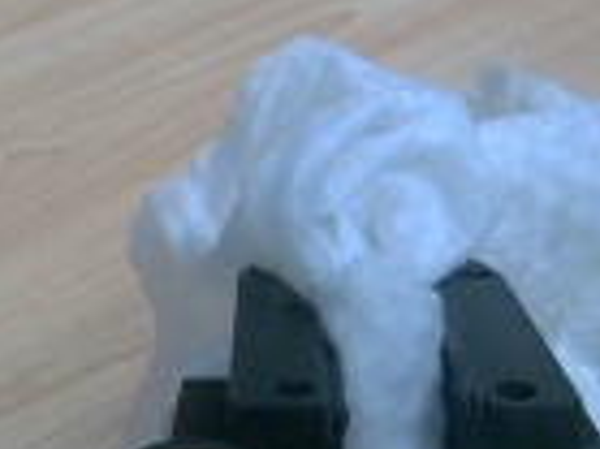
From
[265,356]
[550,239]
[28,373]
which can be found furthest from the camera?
[28,373]

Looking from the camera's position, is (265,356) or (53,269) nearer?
(265,356)

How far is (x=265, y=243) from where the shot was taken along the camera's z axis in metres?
0.099

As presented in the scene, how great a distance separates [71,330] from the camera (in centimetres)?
20.9

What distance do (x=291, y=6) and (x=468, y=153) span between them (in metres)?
0.185

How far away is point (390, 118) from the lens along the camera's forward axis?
0.333ft

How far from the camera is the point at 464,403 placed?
0.078m

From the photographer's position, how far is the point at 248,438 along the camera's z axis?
0.253 feet

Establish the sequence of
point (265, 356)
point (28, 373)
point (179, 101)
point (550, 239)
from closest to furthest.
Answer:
point (265, 356)
point (550, 239)
point (28, 373)
point (179, 101)

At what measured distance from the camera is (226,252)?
0.345 ft

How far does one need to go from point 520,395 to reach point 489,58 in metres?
0.197

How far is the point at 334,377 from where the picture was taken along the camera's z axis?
8.5 centimetres

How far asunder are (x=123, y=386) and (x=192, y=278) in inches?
3.78

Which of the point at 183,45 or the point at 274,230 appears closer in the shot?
the point at 274,230

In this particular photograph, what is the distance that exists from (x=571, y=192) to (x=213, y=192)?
0.135 ft

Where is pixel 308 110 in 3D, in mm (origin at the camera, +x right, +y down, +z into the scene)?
(1, -13, 107)

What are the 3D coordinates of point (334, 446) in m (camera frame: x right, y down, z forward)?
(0.003, 0.019, 0.079)

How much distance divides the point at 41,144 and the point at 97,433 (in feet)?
0.278

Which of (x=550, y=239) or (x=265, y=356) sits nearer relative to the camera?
(x=265, y=356)

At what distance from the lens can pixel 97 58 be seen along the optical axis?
0.861 ft

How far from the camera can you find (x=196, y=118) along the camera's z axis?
24.9 cm

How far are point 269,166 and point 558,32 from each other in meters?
0.193

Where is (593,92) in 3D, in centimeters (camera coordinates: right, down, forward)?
(7.8, -3.5, 25.6)
